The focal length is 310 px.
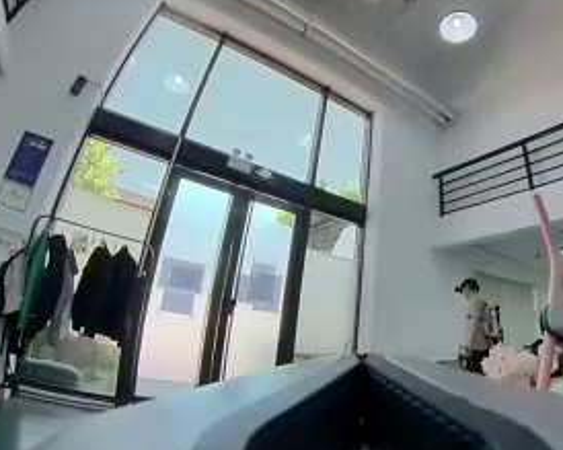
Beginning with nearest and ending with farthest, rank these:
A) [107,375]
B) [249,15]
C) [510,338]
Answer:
[107,375] < [249,15] < [510,338]

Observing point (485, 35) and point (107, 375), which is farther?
point (485, 35)

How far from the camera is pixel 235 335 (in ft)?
10.678

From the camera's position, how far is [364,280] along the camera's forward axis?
3.957 metres

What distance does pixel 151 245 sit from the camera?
9.864 feet

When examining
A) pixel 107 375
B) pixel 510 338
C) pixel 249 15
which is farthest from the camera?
pixel 510 338

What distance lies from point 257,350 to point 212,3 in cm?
417.3

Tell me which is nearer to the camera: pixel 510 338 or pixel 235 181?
pixel 235 181

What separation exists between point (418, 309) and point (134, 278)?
138.83 inches

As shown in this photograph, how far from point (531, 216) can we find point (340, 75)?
3.337m

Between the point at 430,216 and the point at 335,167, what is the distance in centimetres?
173.8

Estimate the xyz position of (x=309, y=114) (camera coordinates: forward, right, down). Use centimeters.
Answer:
(429.2, 35.6, -158.9)

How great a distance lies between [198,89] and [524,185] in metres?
4.347

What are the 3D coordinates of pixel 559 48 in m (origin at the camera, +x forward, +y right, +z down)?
(2.906, 3.890, -2.610)

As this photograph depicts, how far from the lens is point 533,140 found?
10.485ft

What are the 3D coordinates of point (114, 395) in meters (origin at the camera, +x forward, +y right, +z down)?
(2.624, -1.571, 1.524)

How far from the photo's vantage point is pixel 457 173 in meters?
4.366

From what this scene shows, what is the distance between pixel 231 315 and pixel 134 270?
1143mm

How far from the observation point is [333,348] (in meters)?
3.668

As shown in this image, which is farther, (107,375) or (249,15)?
(249,15)

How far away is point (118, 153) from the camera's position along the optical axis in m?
3.061

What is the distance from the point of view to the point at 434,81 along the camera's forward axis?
5.052 metres

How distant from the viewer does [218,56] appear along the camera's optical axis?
379.9 cm
